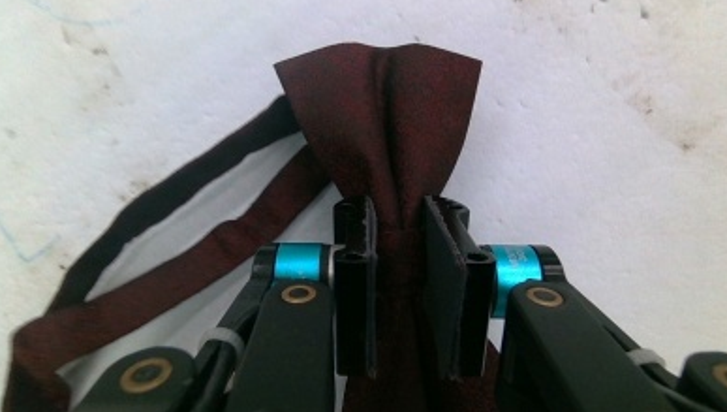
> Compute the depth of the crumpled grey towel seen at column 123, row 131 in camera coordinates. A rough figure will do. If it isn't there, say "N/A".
N/A
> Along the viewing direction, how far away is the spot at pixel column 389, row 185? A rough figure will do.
91 millimeters
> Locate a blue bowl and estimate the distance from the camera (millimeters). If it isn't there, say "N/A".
N/A
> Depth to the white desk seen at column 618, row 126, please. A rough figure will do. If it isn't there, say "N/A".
129 millimeters
